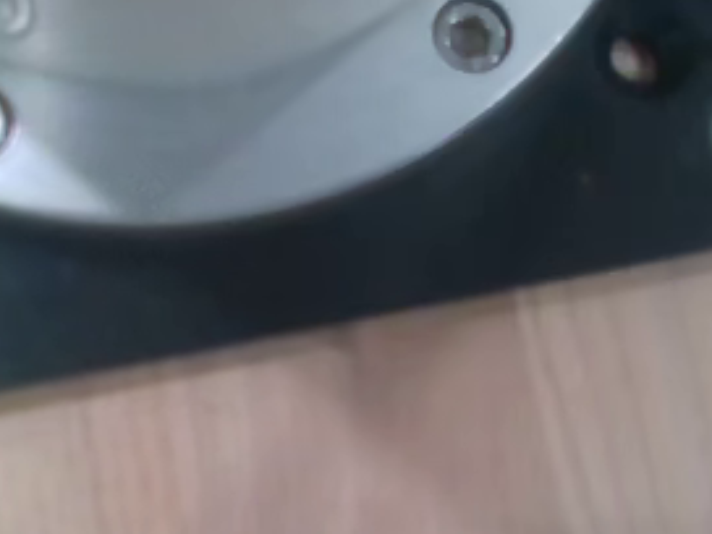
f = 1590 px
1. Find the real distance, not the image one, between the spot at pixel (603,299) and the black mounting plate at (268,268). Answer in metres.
about 0.046 metres
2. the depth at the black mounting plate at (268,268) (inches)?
about 6.5 inches
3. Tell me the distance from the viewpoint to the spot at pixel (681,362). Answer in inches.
about 7.4 inches
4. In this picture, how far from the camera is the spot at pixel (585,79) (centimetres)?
about 17.0 centimetres
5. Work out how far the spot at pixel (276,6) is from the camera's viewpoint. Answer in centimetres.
about 11.6 centimetres
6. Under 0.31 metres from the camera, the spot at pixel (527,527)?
yes
